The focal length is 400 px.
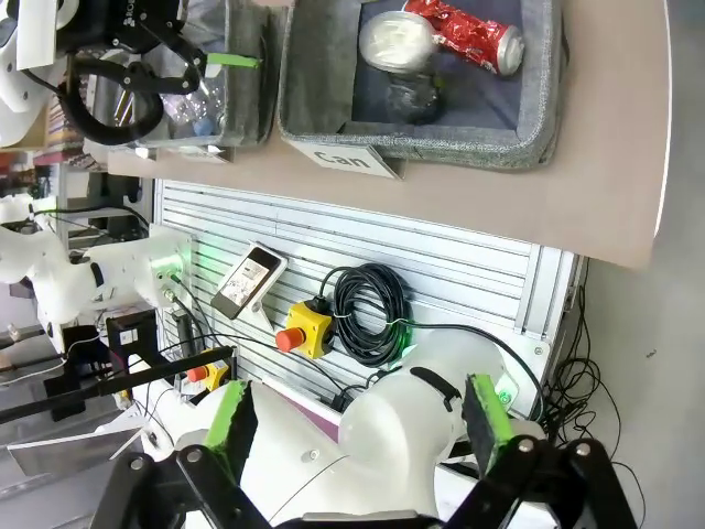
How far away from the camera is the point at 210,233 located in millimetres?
897

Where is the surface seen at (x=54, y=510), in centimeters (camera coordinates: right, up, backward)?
(-253.8, -203.7, -223.1)

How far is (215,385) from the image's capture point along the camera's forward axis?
870 millimetres

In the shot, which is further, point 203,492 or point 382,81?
point 382,81

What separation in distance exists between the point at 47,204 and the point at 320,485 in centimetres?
231.5

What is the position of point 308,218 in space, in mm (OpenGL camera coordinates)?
(-77, 97, -709)

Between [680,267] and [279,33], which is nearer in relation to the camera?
[279,33]

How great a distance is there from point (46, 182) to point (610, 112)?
262.1 centimetres

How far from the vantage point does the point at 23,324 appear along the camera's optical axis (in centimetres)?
263.6

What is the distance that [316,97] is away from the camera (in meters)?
0.447

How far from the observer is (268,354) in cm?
82.3

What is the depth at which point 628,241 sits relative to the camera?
0.307 meters

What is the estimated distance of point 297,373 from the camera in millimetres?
778

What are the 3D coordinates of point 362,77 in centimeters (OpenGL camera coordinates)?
(1.4, 23.3, -43.7)

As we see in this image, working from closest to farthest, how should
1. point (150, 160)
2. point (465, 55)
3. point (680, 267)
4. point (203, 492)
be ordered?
point (203, 492) < point (465, 55) < point (150, 160) < point (680, 267)

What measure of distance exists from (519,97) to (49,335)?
291.6cm

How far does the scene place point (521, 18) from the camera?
31.5 cm

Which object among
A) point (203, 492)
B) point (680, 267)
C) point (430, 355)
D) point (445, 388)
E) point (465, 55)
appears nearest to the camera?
point (203, 492)

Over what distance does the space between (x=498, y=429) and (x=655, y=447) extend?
54.37 inches

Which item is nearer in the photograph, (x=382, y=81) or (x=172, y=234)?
(x=382, y=81)

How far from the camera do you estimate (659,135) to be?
268mm

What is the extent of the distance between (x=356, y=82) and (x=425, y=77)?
144 millimetres

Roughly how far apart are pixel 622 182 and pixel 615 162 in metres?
0.020
